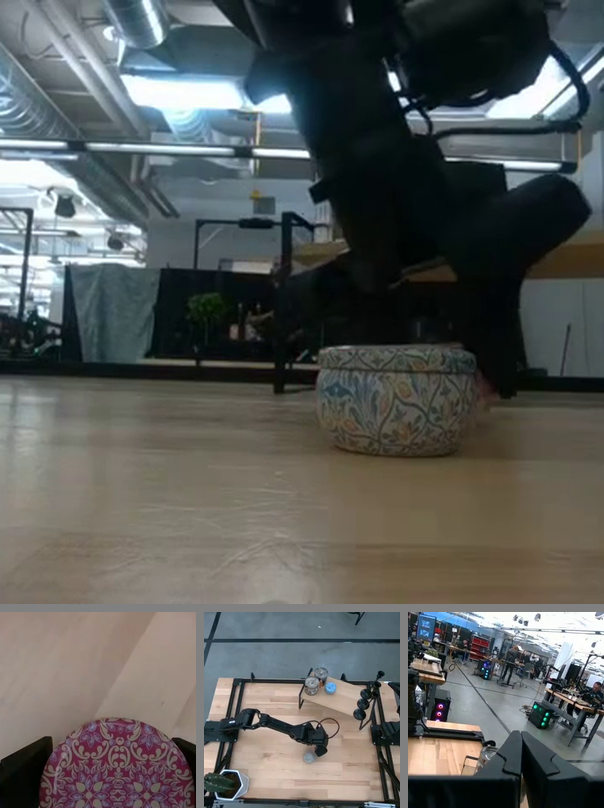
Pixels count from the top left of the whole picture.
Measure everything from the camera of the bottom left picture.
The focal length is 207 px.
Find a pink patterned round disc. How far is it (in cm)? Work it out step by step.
Position in the image: (118, 775)
Endpoints: (44, 769), (190, 769)
Apparent size = 190 - 44 = 146 px
True size ≈ 5.6 cm
Distance from the camera = focal length · true size / apparent size = 207 · 5.6 / 146 = 7.9 cm
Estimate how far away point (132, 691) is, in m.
0.13
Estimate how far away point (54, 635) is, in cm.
13.7
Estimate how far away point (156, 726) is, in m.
0.13
